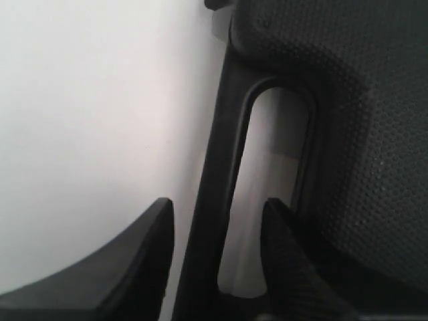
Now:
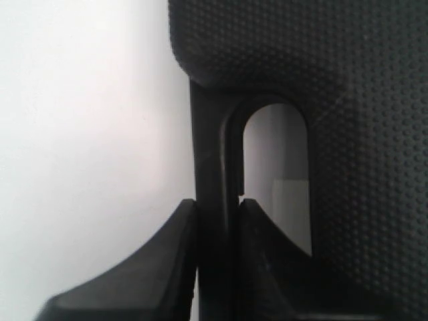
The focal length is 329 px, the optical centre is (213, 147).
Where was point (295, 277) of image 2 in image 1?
on the gripper
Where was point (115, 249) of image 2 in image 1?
out of view
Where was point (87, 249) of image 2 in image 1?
out of view
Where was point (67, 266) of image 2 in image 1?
out of view
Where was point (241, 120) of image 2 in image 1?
moved
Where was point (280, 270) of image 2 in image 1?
on the gripper
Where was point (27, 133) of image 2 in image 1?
out of view
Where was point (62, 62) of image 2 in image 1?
out of view
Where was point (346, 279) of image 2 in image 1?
on the gripper
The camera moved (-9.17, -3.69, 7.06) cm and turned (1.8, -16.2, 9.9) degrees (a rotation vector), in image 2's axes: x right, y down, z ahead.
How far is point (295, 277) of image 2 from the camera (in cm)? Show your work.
Same point in image 1: it moves with the camera, so can't triangulate
Depth: about 6.6 cm
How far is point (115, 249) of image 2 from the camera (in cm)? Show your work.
Same point in image 1: out of view, so can't triangulate
Depth: about 15.3 cm
